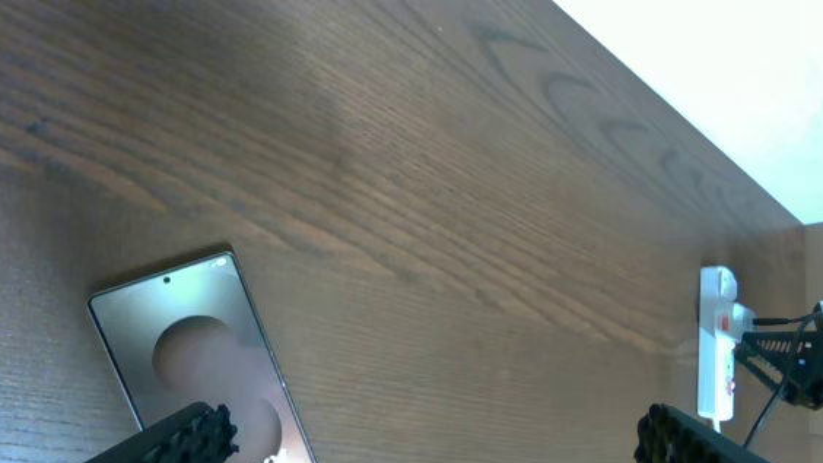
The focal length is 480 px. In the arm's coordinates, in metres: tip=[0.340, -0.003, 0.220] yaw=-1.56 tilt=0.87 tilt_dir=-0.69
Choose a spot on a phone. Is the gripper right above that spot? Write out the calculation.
Phone: pixel (177, 322)
Going straight down, the gripper lands at: (195, 370)
Gap right in the image ≈ -0.012 m
Gap up in the image ≈ 0.028 m
Image right, in the arm's axes = (cos(yaw), sin(yaw)) = (cos(-1.56), sin(-1.56)) = (0.011, -1.000)
Image up, in the arm's axes = (-sin(yaw), cos(yaw)) = (1.000, 0.011)
Move = gap right × image right + gap up × image up = -0.012 × (0.011, -1.000) + 0.028 × (1.000, 0.011) = (0.028, 0.012) m
New position = tip + move = (0.340, -0.003) + (0.028, 0.012) = (0.368, 0.009) m
Distance to move = √(0.028² + 0.012²) = 0.030 m
Lined up (within 0.02 m)? 0.030 ≥ 0.02, so no
